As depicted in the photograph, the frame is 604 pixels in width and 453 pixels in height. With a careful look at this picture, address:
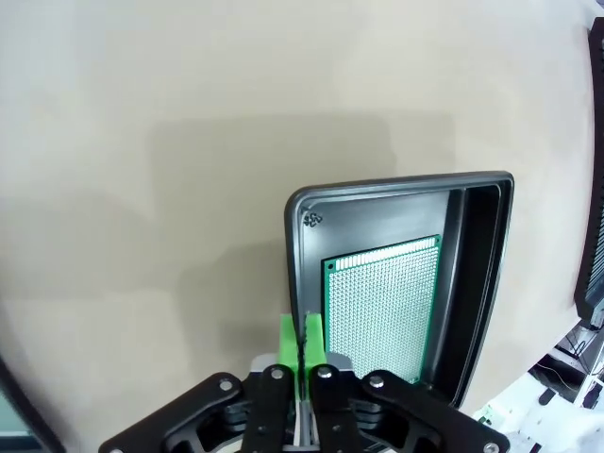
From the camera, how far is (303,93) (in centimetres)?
17.8

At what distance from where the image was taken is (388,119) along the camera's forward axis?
203mm

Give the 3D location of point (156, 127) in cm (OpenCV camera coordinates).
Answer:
(-7.2, -5.1, 15.2)

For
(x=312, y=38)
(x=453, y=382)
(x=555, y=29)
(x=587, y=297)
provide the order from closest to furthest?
1. (x=312, y=38)
2. (x=453, y=382)
3. (x=555, y=29)
4. (x=587, y=297)

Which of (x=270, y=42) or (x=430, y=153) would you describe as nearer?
(x=270, y=42)

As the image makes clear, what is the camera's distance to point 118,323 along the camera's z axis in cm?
16.9

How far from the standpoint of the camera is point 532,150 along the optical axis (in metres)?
0.278

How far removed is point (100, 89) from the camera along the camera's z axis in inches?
5.33

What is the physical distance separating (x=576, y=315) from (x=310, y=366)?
2.062 feet

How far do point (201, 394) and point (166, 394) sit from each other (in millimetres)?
127

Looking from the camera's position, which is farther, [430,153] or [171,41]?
[430,153]

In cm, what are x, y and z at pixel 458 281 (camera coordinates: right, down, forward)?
(9.3, 3.0, 18.6)

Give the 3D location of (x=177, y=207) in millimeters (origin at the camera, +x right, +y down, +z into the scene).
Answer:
(-64, -12, 167)

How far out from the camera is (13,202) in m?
0.129

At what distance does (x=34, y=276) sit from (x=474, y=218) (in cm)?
24.3

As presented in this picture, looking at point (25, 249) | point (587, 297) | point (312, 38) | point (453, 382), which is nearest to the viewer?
point (25, 249)

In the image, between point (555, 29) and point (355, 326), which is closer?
point (355, 326)

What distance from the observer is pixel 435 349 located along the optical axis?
0.669ft

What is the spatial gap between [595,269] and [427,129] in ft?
1.477

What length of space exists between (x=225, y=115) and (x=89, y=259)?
104mm

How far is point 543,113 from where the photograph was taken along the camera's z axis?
0.900ft

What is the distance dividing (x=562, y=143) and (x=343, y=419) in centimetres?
39.7

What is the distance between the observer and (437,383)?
21.1 centimetres
